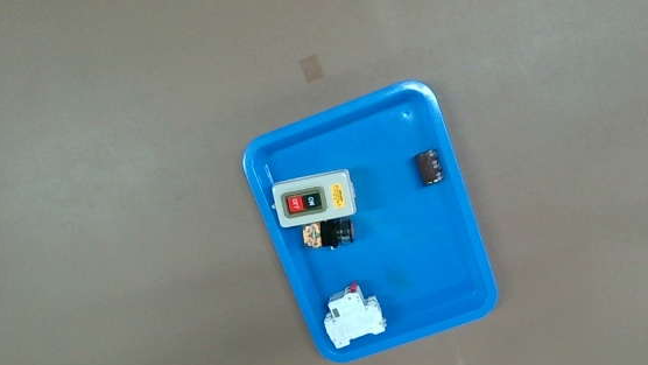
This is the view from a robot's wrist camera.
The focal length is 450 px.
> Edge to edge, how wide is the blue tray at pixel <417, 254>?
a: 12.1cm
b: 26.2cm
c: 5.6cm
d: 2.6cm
b: 26.2cm
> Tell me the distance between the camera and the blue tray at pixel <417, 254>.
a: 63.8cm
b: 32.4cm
a: 63.8cm
